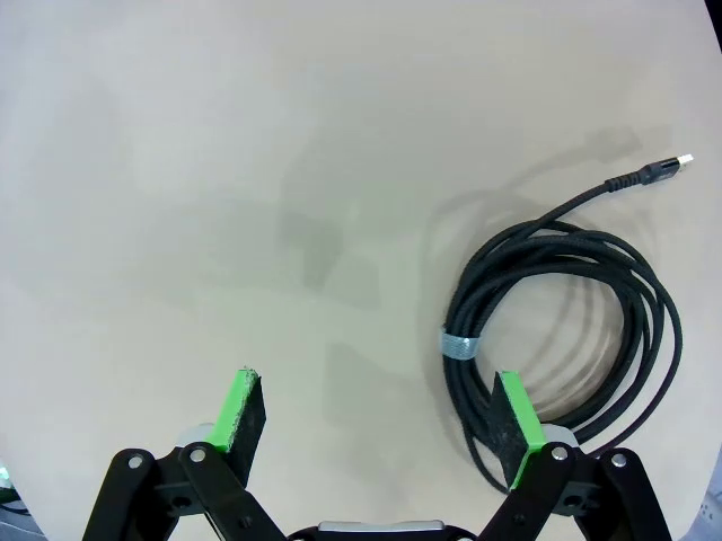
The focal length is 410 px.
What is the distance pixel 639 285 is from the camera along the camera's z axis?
176 millimetres

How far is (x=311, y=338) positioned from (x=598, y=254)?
14.4cm

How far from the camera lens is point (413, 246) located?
0.610ft

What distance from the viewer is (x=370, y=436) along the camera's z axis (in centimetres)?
20.6

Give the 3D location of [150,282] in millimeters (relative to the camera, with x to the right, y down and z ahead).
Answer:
(-109, 2, 190)

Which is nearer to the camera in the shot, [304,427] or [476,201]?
[476,201]

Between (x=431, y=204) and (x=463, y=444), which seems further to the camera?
(x=463, y=444)

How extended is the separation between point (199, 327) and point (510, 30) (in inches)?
8.43

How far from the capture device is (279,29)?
16.6 centimetres

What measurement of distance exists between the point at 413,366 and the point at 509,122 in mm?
127

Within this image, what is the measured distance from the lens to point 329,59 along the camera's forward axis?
169 mm

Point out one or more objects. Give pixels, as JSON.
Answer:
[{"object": "pale tie", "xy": [459, 344]}, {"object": "coiled cable", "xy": [564, 245]}]

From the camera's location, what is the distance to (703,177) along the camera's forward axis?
0.18 metres

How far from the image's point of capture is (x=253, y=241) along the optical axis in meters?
0.19

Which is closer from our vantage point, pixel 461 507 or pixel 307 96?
pixel 307 96

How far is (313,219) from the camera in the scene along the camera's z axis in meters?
0.18

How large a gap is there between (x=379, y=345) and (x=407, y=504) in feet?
0.34

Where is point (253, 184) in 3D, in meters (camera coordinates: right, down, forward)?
(-0.051, -0.044, 0.181)
